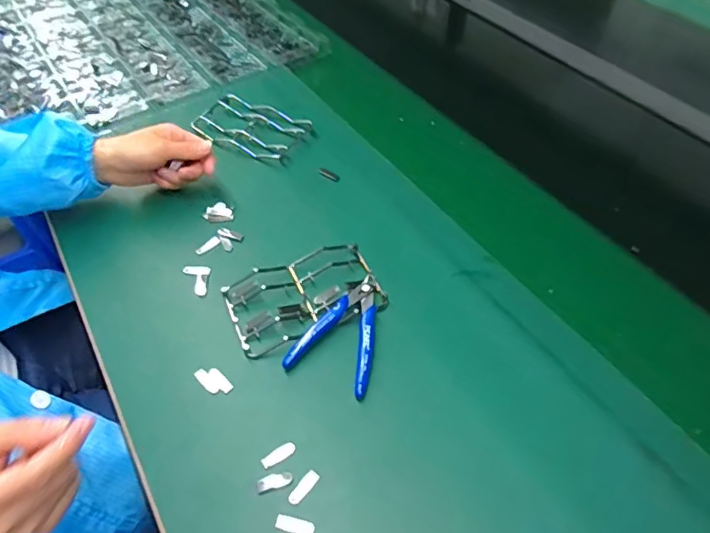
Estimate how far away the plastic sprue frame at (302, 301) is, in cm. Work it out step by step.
Edge pixels: (231, 323), (371, 269)
True span ≈ 14.8 cm
Apparent span = √((371 − 231)² + (323 − 269)²) = 150 px
Focal length ≈ 530 px
Depth = focal length × true span ÷ apparent span = 530 × 14.8 ÷ 150 = 52.3 cm
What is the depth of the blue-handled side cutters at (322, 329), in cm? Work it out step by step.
Edge pixels: (363, 280), (363, 398)
True span ≈ 11.0 cm
Apparent span = 398 − 280 = 118 px
Depth = focal length × true span ÷ apparent span = 530 × 11.0 ÷ 118 = 49.4 cm
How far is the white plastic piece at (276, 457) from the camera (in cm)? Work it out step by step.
Edge pixels: (262, 466), (294, 444)
True span ≈ 3.1 cm
Apparent span = √((294 − 262)² + (466 − 444)²) = 39 px
Depth = focal length × true span ÷ apparent span = 530 × 3.1 ÷ 39 = 42.1 cm
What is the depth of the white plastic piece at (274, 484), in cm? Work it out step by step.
Edge pixels: (257, 486), (292, 476)
True span ≈ 2.9 cm
Apparent span = √((292 − 257)² + (486 − 476)²) = 36 px
Depth = focal length × true span ÷ apparent span = 530 × 2.9 ÷ 36 = 42.7 cm
